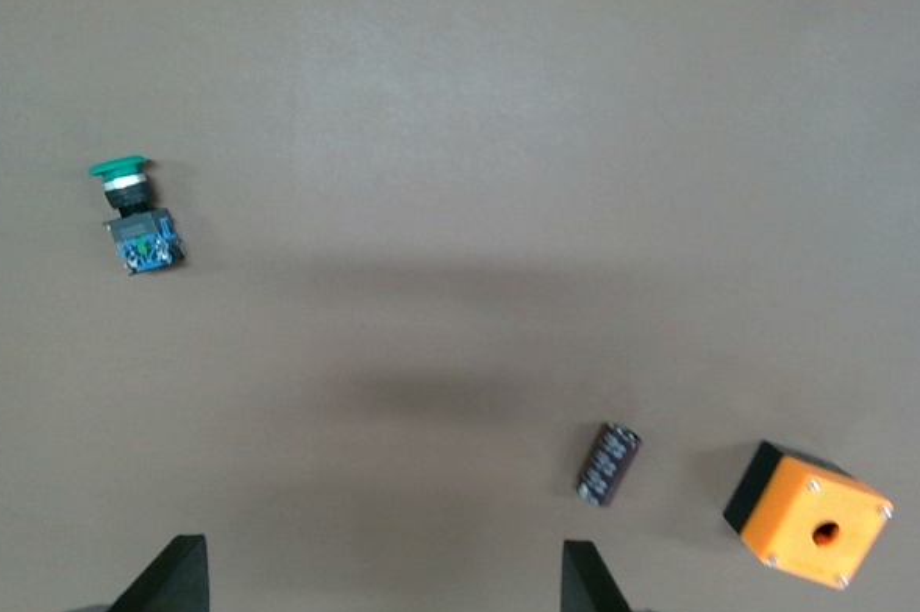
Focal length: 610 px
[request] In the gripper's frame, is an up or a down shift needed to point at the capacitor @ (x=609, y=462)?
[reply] down
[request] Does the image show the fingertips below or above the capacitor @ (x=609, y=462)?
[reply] below
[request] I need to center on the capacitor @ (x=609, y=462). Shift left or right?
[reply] right
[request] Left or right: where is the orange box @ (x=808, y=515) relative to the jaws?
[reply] right
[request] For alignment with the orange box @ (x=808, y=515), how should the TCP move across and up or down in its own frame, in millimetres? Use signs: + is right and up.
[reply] (296, -108)
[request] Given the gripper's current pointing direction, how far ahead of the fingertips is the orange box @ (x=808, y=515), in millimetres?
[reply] 270
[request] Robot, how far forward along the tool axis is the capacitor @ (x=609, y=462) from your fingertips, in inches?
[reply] 11.9
